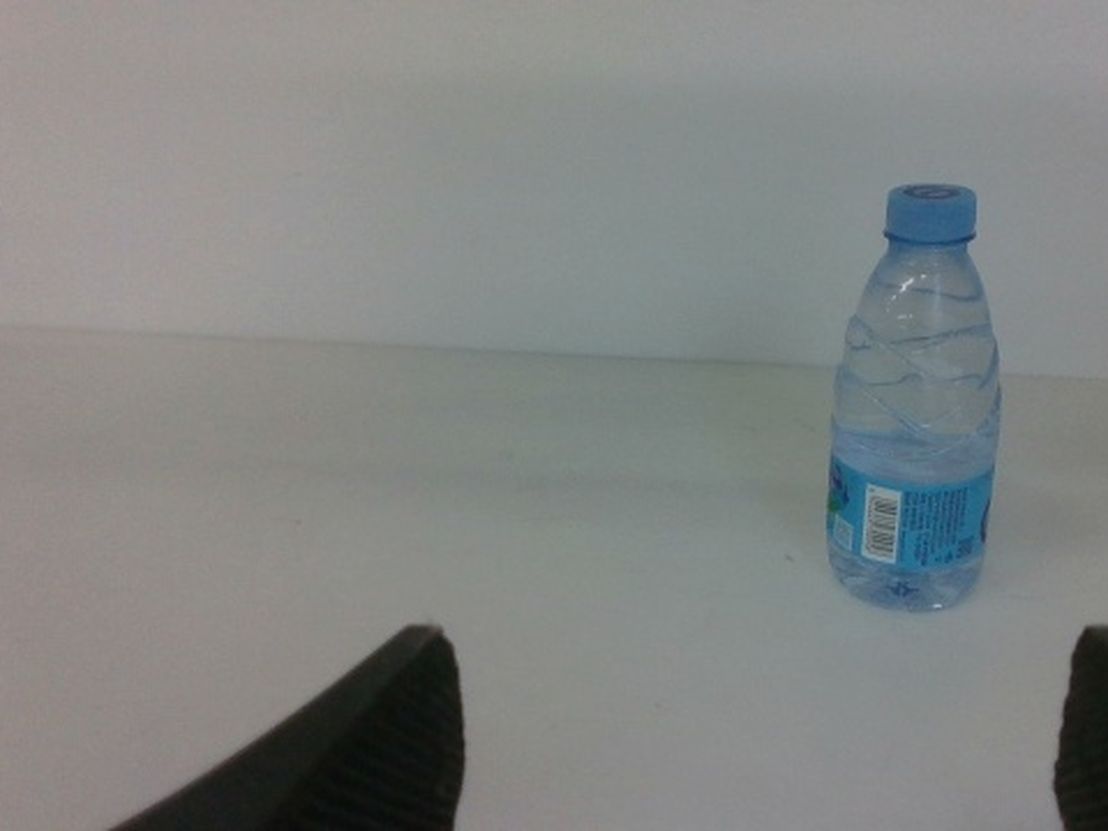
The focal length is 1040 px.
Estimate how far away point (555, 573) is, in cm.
44.5
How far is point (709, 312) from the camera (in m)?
0.642
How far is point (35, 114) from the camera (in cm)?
63.2
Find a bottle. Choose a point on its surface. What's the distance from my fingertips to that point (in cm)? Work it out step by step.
Where the fingertips would meet: pixel (762, 702), depth ≈ 11.9 cm
Bottle: pixel (915, 412), depth ≈ 38.2 cm
Ahead = object depth - fingertip depth = 38.2 - 11.9 = 26.3 cm
Right of the fingertips ≈ 7.2 cm
Down from the fingertips ≈ -3.5 cm
Distance = √(ahead² + right² + down²) = √(26.3² + 7.2² + (-3.5)²) = 27.5 cm
